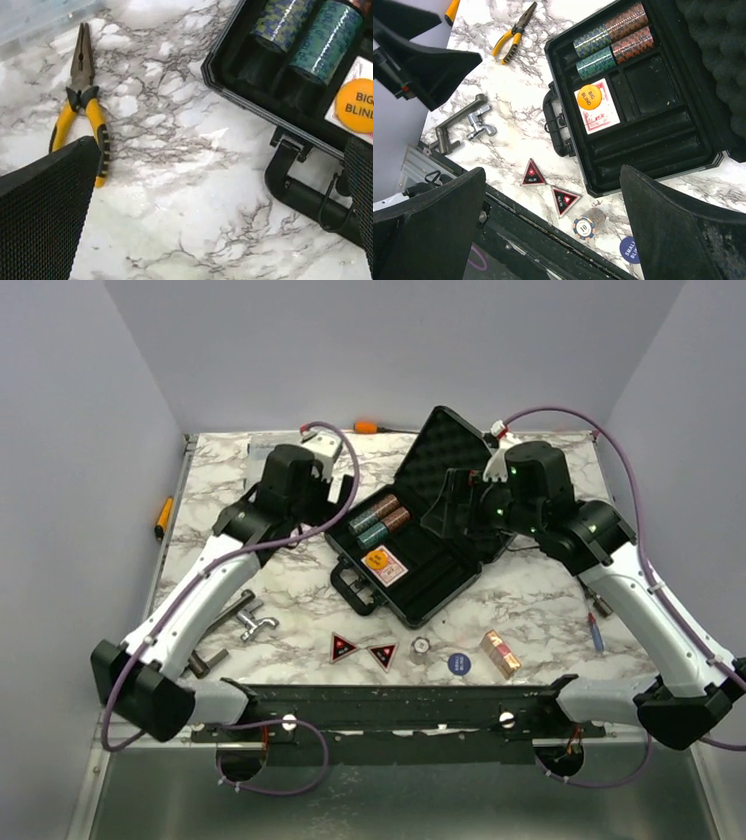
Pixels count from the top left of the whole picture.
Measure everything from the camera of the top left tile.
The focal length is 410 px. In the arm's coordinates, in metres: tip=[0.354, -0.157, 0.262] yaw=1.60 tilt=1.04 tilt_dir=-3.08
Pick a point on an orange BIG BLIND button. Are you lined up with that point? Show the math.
Orange BIG BLIND button: pixel (360, 104)
Going straight down, the gripper lands at: (249, 155)
Error right in the picture ≈ 0.099 m
Error up in the picture ≈ 0.043 m
Picture right, in the arm's axes = (cos(yaw), sin(yaw)) = (cos(1.60), sin(1.60)) = (-0.029, 1.000)
Picture up, in the arm's axes = (-sin(yaw), cos(yaw)) = (-1.000, -0.029)
Move = error right × picture right + error up × picture up = 0.099 × (-0.029, 1.000) + 0.043 × (-1.000, -0.029) = (-0.046, 0.098) m
Target = tip + move = (0.354, -0.157) + (-0.046, 0.098) = (0.308, -0.059) m
Length of the move = √((-0.046)² + 0.098²) = 0.108 m
Lined up (within 0.02 m)? 0.108 ≥ 0.02, so no
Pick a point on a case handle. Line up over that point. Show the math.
Case handle: pixel (308, 193)
Going straight down, the gripper lands at: (249, 155)
Error right in the picture ≈ 0.052 m
Error up in the picture ≈ -0.034 m
Picture right, in the arm's axes = (cos(yaw), sin(yaw)) = (cos(1.60), sin(1.60)) = (-0.029, 1.000)
Picture up, in the arm's axes = (-sin(yaw), cos(yaw)) = (-1.000, -0.029)
Move = error right × picture right + error up × picture up = 0.052 × (-0.029, 1.000) + (-0.034) × (-1.000, -0.029) = (0.032, 0.053) m
Target = tip + move = (0.354, -0.157) + (0.032, 0.053) = (0.386, -0.104) m
Length of the move = √(0.032² + 0.053²) = 0.062 m
Lined up to begin with (within 0.02 m)? 0.062 ≥ 0.02, so no
